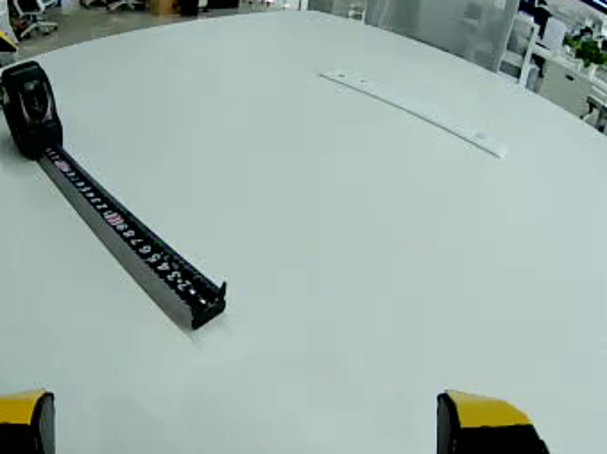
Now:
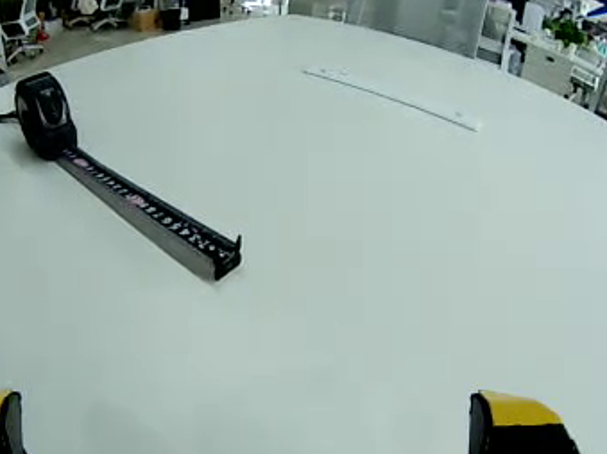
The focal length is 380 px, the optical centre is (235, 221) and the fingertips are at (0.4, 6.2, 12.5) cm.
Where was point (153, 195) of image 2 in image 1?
[133, 216]
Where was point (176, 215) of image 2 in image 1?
[156, 243]
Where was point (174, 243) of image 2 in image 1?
[151, 280]
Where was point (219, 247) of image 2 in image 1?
[200, 292]
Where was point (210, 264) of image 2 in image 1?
[188, 312]
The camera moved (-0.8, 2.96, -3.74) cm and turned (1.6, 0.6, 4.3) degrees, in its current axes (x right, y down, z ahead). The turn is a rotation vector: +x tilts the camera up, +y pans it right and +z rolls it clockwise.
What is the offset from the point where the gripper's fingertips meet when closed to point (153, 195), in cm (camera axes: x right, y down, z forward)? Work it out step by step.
Match in image 1: (133, 216)
Lens distortion: small
Without the rotation = (133, 216) rotated by (-1.6, -0.6, -4.3) degrees = (129, 234)
Parallax in y = 234 - 195 = 39 px
Pixels from centre = 234 - 221 = 13 px
Depth = (focal length · move down - pixels from centre · move ahead) / parallax = (380 · 2.96 - 13 · (-3.74)) / 39 = (1124.8 - (-48.62)) / 39 = 1173.42 / 39 = 30.1 cm
Right of the camera = (x - centre x) · depth / focal length = (153 - 235) · 30.1 / 380 = -6.5 cm
Down from the camera = (y - centre y) · depth / focal length = (195 - 221) · 30.1 / 380 = -2.1 cm
From the fingertips = (right, down, depth) - fingertips = (-6.5, -2.1, 30.1) - (0.4, 6.2, 12.5) = (-6.9, -8.3, 17.6) cm
Would closing now pinch that exact spot? no
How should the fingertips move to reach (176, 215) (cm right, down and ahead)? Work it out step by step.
Match in image 1: (156, 243)
Lens distortion: small
Without the rotation = (156, 243) rotated by (-1.6, -0.6, -4.3) degrees = (154, 260)
Parallax in y = 260 - 215 = 45 px
Pixels from centre = 260 - 221 = 39 px
Depth = (focal length · move down - pixels from centre · move ahead) / parallax = (380 · 2.96 - 39 · (-3.74)) / 45 = (1124.8 - (-145.86)) / 45 = 1270.66 / 45 = 28.2 cm
Right of the camera = (x - centre x) · depth / focal length = (176 - 235) · 28.2 / 380 = -4.4 cm
Down from the camera = (y - centre y) · depth / focal length = (215 - 221) · 28.2 / 380 = -0.4 cm
From the fingertips = (right, down, depth) - fingertips = (-4.4, -0.4, 28.2) - (0.4, 6.2, 12.5) = (-4.8, -6.6, 15.7) cm
Would closing now pinch that exact spot? no
